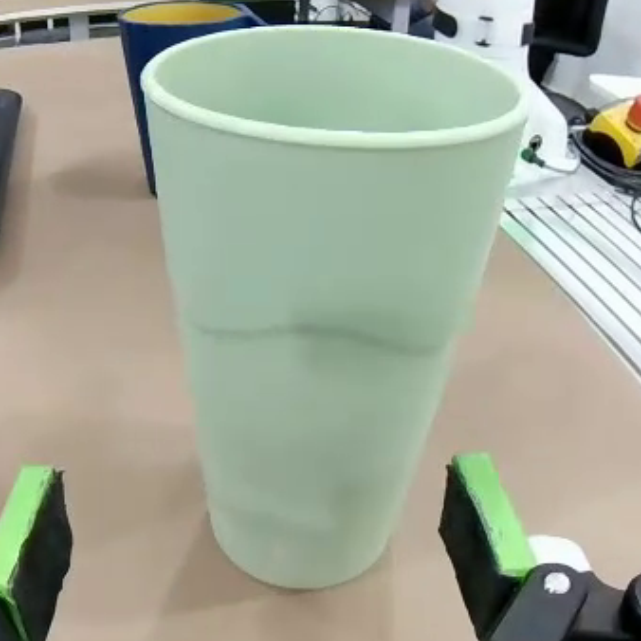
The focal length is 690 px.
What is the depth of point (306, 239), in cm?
12.8
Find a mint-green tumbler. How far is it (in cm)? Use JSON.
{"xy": [332, 313], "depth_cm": 13.8}
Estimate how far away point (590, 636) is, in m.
0.086
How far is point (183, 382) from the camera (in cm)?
30.0
